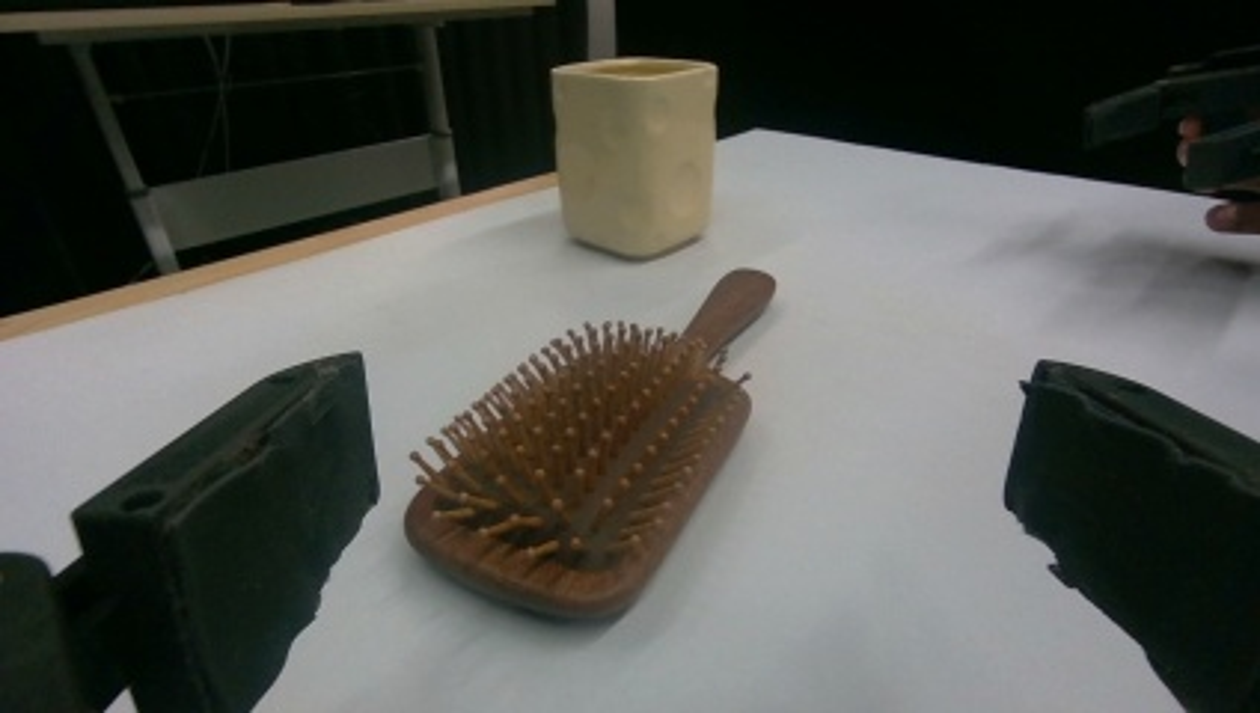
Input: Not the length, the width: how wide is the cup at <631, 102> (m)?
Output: Maybe 0.098 m.
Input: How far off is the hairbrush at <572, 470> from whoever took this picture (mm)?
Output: Close to 194 mm.
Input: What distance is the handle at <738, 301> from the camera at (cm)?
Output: 32.6 cm from the camera.
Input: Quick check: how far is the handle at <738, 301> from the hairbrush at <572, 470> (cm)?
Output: Somewhere around 16.3 cm.
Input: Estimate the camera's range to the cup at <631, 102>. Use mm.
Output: Looks like 360 mm.
